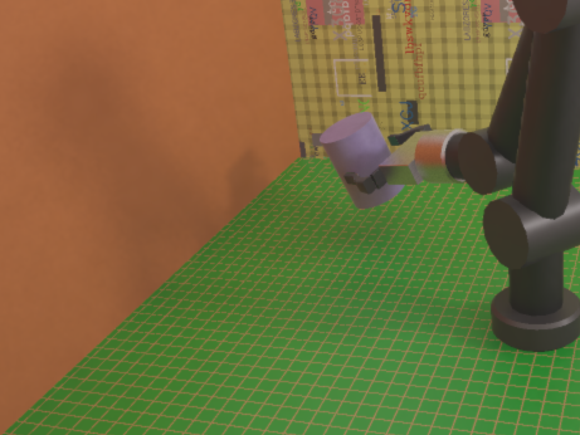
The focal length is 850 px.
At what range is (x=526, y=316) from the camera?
0.903 metres

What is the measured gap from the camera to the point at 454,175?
3.417 ft

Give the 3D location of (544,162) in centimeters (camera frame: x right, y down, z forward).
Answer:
(24.8, -5.4, 81.1)

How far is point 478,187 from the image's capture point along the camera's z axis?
991 mm

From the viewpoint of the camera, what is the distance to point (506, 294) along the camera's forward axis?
3.114ft

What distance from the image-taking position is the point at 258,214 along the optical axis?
4.380 ft

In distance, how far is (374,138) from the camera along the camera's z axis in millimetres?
1165

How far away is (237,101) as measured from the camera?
1324 millimetres

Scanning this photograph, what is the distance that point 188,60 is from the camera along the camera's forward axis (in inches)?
46.82

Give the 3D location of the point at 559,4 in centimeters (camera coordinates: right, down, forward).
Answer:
(22.8, -18.1, 70.2)

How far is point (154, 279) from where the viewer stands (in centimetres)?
114.4
